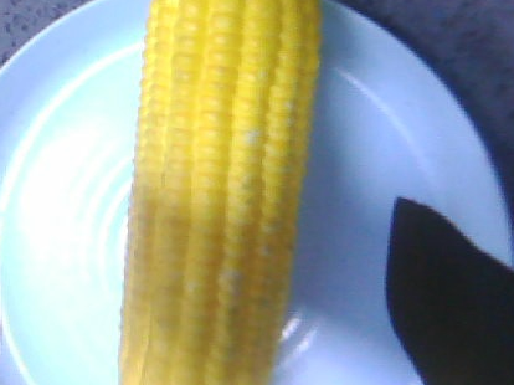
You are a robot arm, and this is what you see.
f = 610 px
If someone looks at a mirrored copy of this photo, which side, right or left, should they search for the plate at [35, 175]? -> right
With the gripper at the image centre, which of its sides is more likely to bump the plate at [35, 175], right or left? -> left
